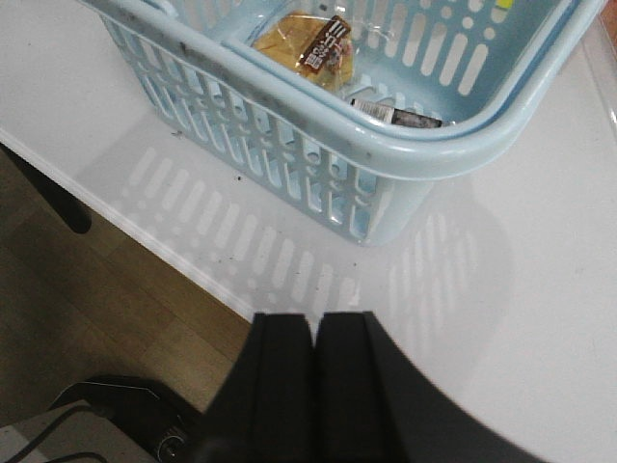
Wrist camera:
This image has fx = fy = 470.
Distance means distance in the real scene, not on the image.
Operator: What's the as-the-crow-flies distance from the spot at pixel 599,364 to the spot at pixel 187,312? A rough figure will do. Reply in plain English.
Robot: 100 cm
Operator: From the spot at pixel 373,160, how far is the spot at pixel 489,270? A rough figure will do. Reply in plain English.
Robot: ~22 cm
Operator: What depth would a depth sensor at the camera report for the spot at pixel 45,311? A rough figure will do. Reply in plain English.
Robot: I'd say 120 cm.
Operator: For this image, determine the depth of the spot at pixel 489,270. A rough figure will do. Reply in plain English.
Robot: The spot at pixel 489,270 sits about 38 cm away.
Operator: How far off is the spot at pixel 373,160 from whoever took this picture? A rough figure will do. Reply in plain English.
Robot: 21 cm from the camera.
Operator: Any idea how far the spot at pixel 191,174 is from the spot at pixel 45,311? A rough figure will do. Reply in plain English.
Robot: Approximately 99 cm.
